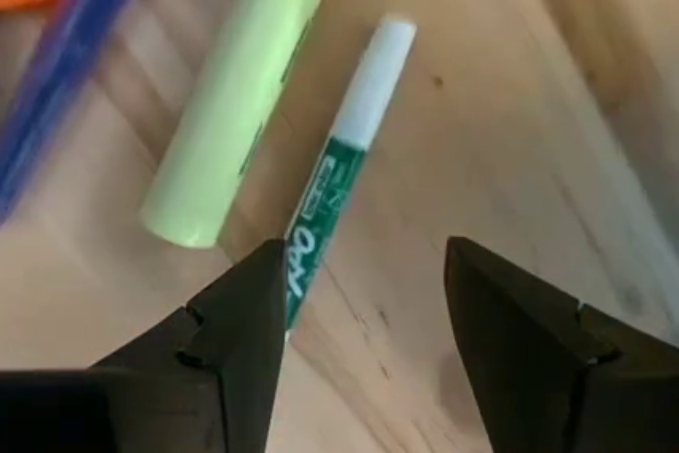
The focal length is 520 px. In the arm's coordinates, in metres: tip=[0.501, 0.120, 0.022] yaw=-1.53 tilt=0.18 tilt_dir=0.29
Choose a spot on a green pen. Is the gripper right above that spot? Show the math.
Green pen: pixel (337, 194)
Spot straight below the gripper: (360, 229)
Gap right in the image ≈ -0.006 m
Gap up in the image ≈ 0.010 m
Image right, in the arm's axes = (cos(yaw), sin(yaw)) = (cos(-1.53), sin(-1.53)) = (0.041, -0.999)
Image up, in the arm's axes = (-sin(yaw), cos(yaw)) = (0.999, 0.041)
Move = gap right × image right + gap up × image up = -0.006 × (0.041, -0.999) + 0.010 × (0.999, 0.041) = (0.010, 0.006) m
New position = tip + move = (0.501, 0.120) + (0.010, 0.006) = (0.511, 0.126) m
Length of the move = √(0.010² + 0.006²) = 0.012 m
Lined up (within 0.02 m)? 0.012 < 0.02, so yes
